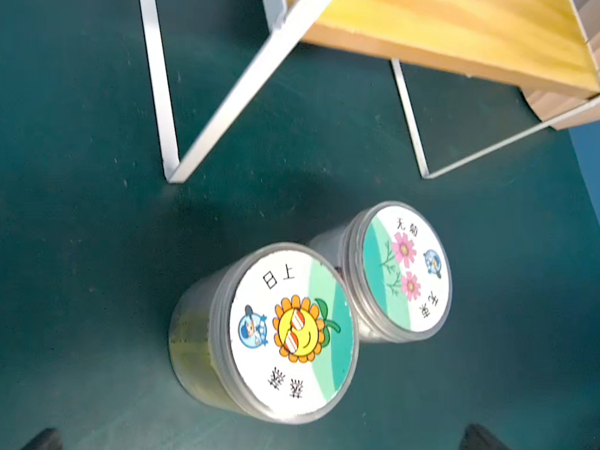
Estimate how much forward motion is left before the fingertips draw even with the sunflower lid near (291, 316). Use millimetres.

approx. 87 millimetres

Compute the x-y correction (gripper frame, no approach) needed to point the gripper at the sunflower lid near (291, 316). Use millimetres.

14 millimetres right / 47 millimetres down

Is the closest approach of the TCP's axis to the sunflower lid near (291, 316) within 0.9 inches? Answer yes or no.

no

